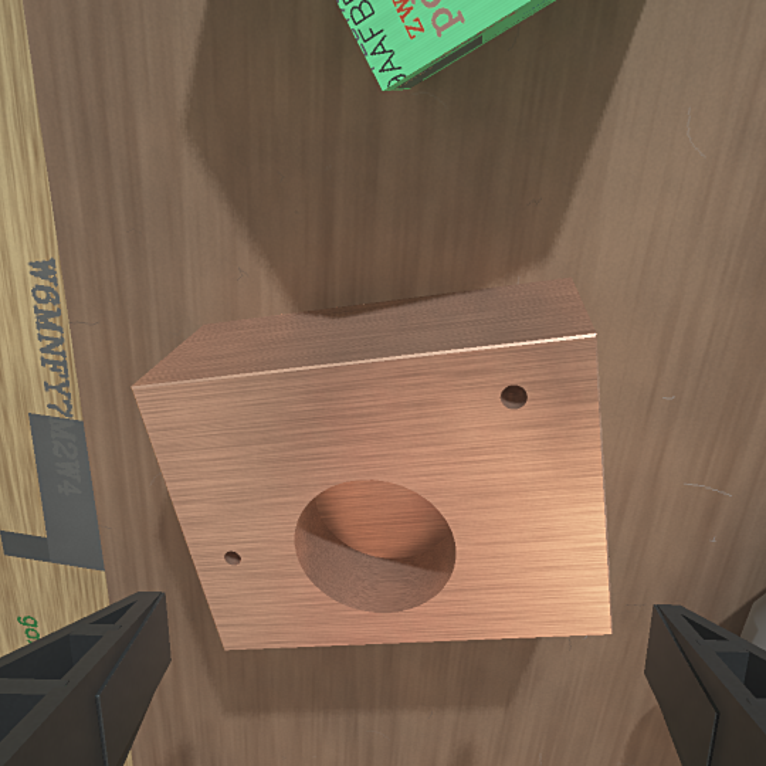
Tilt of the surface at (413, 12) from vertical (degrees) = 90
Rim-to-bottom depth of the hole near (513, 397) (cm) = 0.9
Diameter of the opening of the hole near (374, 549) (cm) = 4.1
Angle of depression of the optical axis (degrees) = 65
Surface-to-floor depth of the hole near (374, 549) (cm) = 2.2
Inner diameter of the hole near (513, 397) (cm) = 0.6
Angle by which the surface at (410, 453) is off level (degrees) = 0
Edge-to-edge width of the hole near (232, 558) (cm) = 0.4
